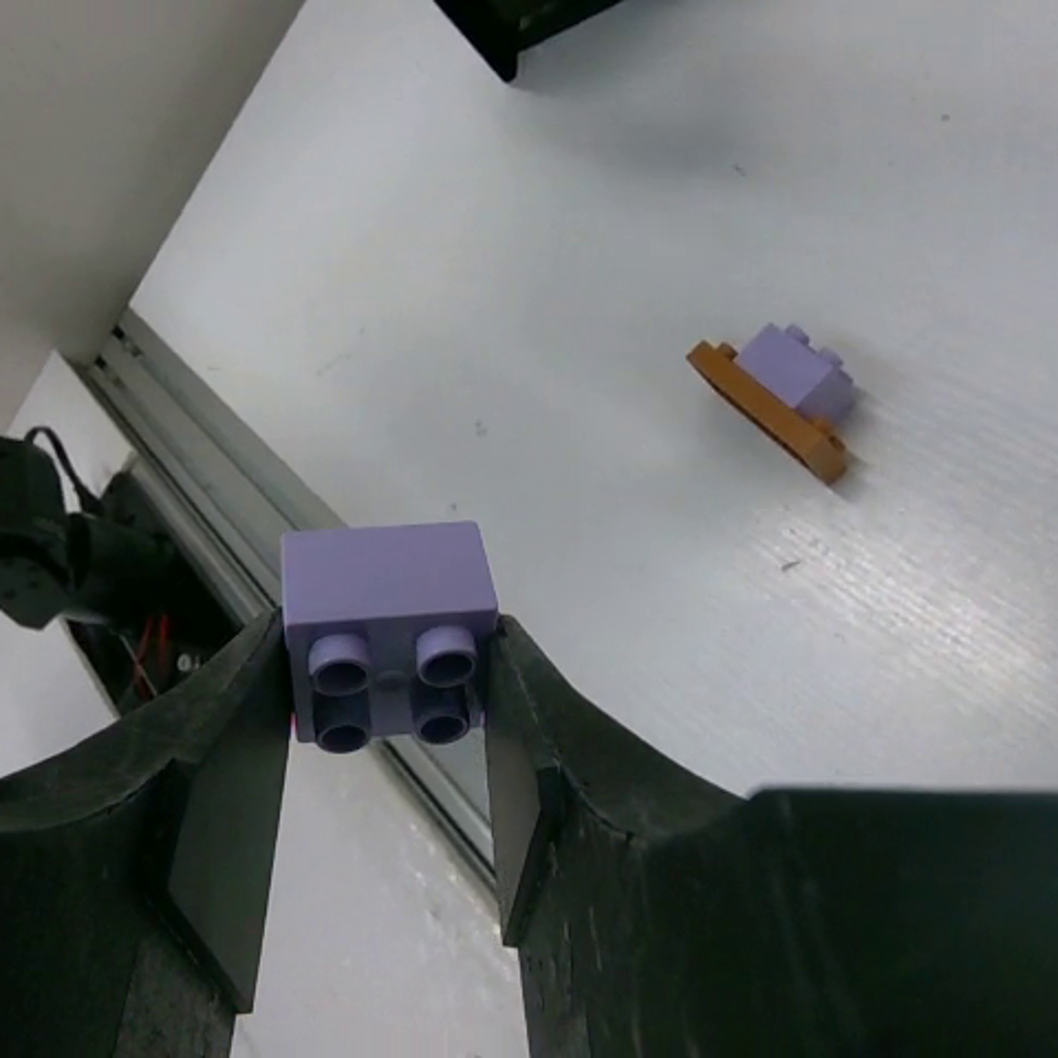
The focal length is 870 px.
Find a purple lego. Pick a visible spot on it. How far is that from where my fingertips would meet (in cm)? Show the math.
Where the fingertips would meet: pixel (388, 634), depth ≈ 14.9 cm
Purple lego: pixel (391, 607), depth ≈ 12.8 cm
Forward = object depth - fingertip depth = 12.8 - 14.9 = -2.1 cm
Right of the fingertips ≈ 0.1 cm
Down from the fingertips ≈ -0.7 cm
Total distance = √(forward² + right² + down²) = √((-2.1)² + 0.1² + (-0.7)²) = 2.2 cm
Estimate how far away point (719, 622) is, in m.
0.324
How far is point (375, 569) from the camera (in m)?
0.133
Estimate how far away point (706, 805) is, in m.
0.070
